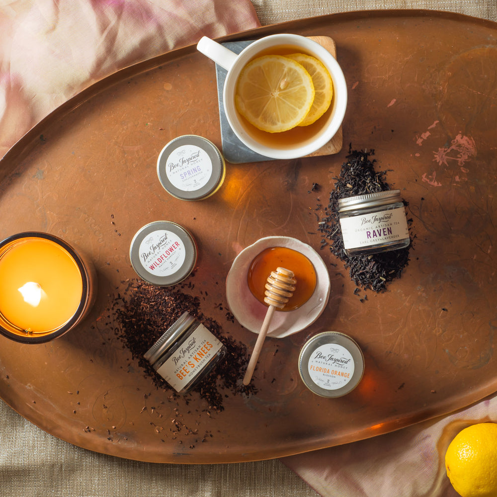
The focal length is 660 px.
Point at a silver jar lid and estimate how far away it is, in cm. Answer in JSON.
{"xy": [191, 167], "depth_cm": 52.7}
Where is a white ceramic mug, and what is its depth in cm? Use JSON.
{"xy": [290, 136], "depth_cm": 52.4}
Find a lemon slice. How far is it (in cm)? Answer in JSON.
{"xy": [274, 93], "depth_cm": 51.2}
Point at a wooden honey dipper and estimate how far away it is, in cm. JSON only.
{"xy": [274, 302], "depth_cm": 51.7}
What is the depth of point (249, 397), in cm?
54.4
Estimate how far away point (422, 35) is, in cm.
53.8
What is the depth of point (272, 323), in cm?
54.1
